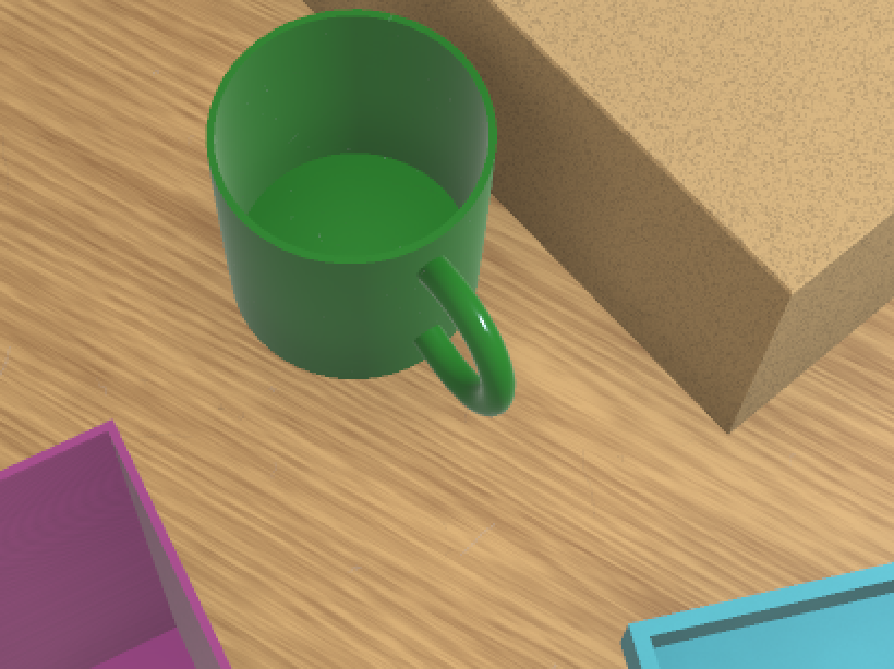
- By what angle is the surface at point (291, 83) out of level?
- about 89°
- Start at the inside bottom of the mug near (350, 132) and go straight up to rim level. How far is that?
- about 8.3 cm
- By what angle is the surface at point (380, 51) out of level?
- about 90°
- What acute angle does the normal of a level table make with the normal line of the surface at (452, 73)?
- about 89°
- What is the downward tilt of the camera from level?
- about 67°
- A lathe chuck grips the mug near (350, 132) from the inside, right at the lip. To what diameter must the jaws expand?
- about 7.8 cm
